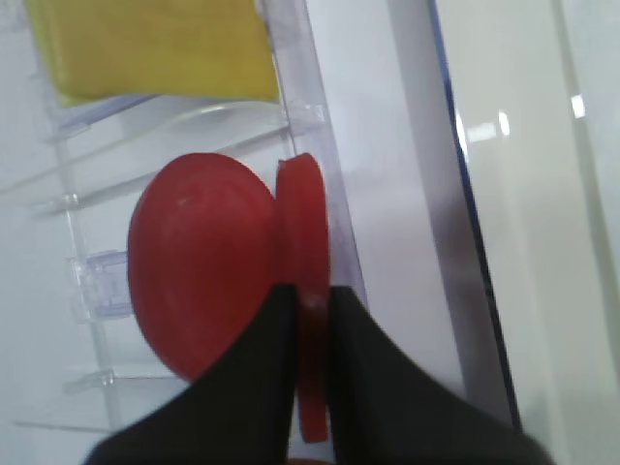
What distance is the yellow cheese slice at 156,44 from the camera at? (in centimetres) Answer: Approx. 15.9 cm
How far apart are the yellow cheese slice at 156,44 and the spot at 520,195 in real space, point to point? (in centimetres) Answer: Approx. 13.1 cm
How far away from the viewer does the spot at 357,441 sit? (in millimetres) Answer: Approx. 65 mm
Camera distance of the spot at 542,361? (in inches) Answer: Approx. 6.3 in
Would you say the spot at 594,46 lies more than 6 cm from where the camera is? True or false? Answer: True
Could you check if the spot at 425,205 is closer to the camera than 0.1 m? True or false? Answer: False
